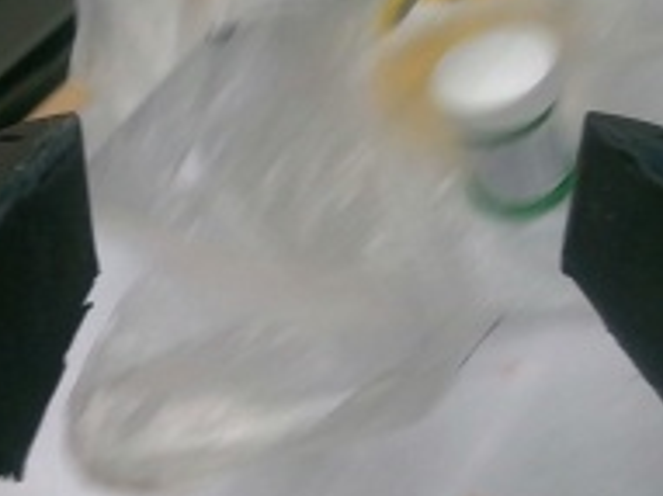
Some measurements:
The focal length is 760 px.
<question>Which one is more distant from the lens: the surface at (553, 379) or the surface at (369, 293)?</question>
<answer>the surface at (369, 293)</answer>
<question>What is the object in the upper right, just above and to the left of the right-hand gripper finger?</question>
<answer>A white-capped container with green bands</answer>
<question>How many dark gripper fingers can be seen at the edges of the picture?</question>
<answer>There are two dark gripper fingers.</answer>
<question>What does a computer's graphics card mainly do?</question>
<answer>Produces images for the display</answer>
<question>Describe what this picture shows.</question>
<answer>A blurry close view looks down on a pale surface with a crumpled, see-through plastic bag or sheet spread across it. There is a small container among the items toward the back, along with something yellowish. Dark gripper parts stick into the view from the sides.</answer>
